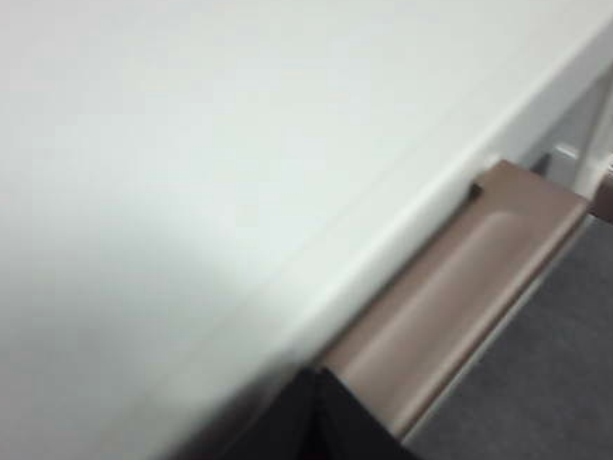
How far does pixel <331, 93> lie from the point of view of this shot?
Pixel <331, 93> sits about 18.0 centimeters away.
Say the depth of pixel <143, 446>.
I'd say 12.4 centimeters.
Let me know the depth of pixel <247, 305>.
Close to 14.1 centimeters.
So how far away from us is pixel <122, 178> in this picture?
16.8 centimeters or so.
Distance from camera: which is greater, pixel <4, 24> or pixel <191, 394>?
Pixel <4, 24>, by depth.
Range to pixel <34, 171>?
17.2 centimeters, roughly.
